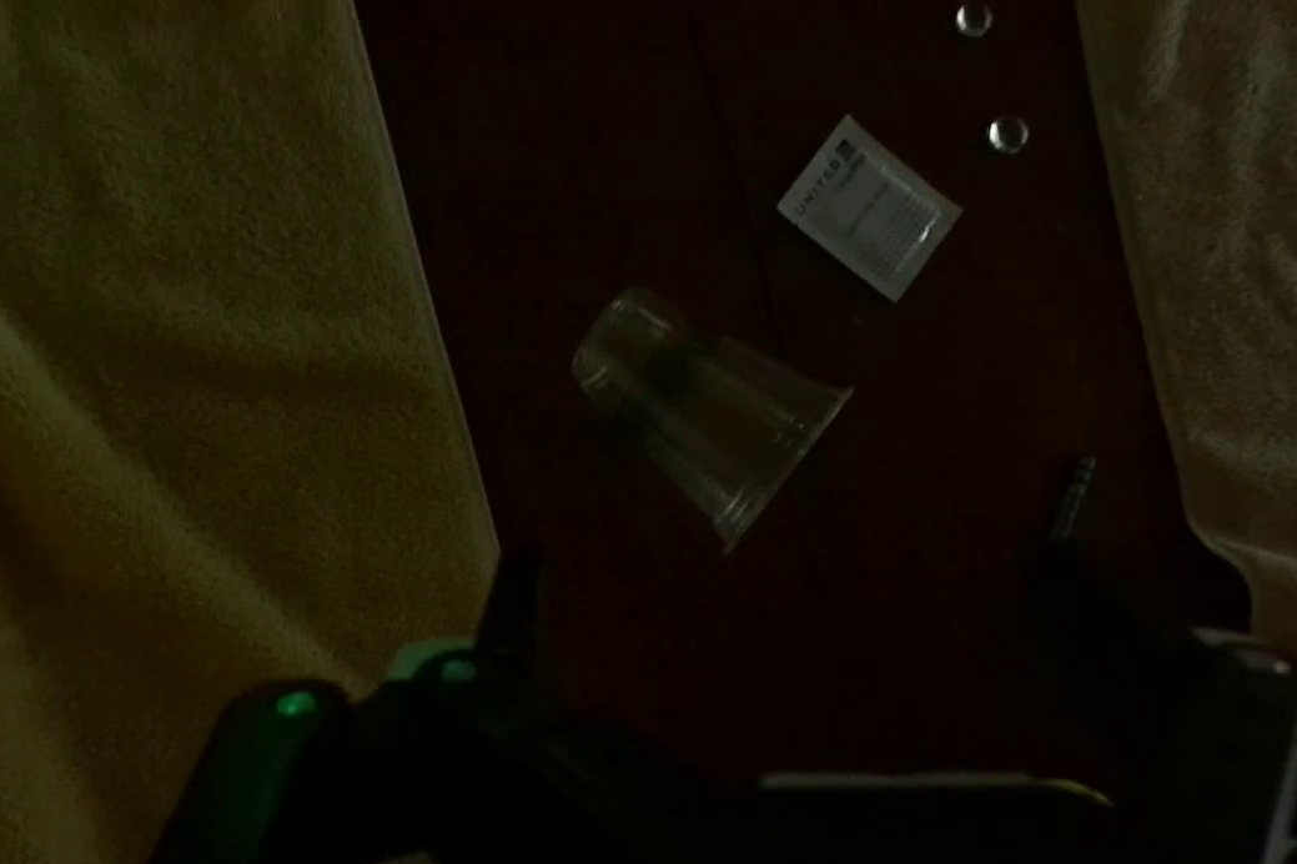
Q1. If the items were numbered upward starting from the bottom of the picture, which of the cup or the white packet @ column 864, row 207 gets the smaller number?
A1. the cup

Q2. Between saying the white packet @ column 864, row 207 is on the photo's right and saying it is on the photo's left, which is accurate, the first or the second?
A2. the first

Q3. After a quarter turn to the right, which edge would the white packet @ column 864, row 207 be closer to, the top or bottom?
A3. bottom

